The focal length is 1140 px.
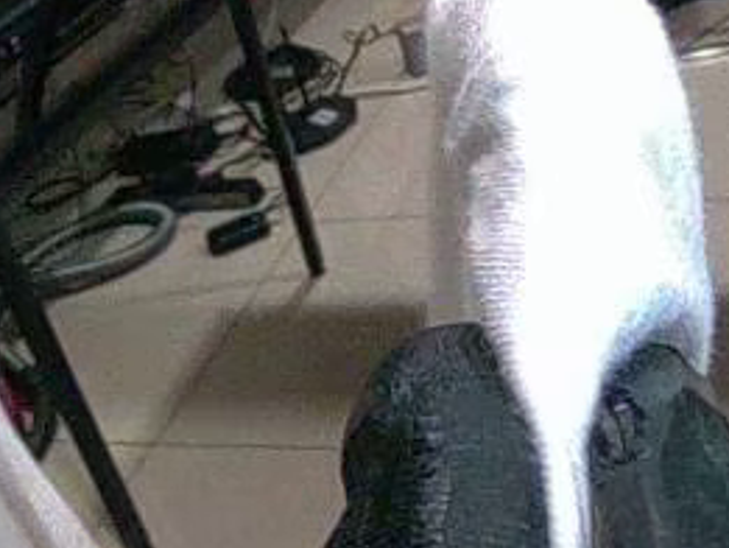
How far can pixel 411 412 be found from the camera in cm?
7.2

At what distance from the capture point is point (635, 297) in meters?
0.08

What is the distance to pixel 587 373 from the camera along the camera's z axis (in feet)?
0.25

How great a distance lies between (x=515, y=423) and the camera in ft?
0.24

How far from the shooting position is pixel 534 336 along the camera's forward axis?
0.08 m

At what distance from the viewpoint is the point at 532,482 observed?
6.9cm

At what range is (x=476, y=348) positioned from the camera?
0.258 ft

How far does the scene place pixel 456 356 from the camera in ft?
0.26

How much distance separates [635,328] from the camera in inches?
3.34
